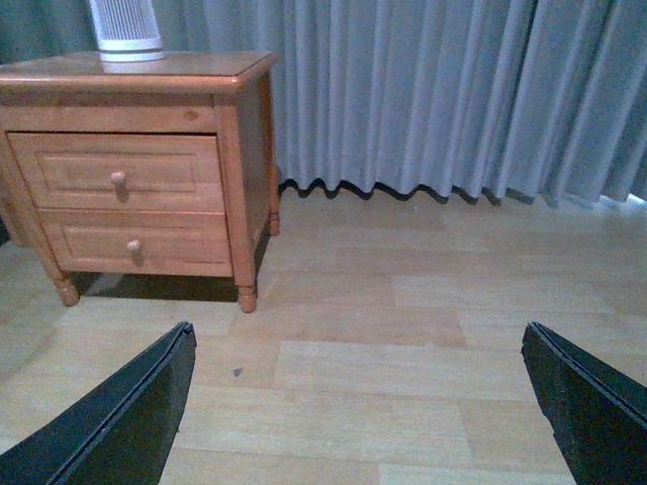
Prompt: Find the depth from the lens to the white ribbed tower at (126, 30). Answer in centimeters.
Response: The camera is 75.7 centimeters from the white ribbed tower at (126, 30).

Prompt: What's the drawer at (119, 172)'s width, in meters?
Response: Looks like 0.144 meters.

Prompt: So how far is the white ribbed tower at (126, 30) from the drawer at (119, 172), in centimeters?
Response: Roughly 27.5 centimeters.

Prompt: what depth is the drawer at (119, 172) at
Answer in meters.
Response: 0.735 meters from the camera.

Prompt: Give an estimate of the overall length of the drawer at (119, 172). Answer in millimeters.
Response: It measures roughly 364 millimeters.

